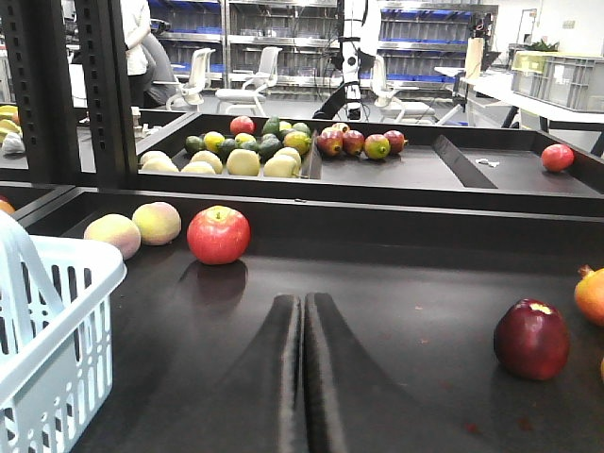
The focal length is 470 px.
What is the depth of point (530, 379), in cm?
52.4
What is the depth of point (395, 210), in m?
0.831
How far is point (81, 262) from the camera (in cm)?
46.3
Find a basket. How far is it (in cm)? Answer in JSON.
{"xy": [34, 419], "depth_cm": 34.3}
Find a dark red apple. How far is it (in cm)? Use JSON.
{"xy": [557, 156], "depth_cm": 128.9}
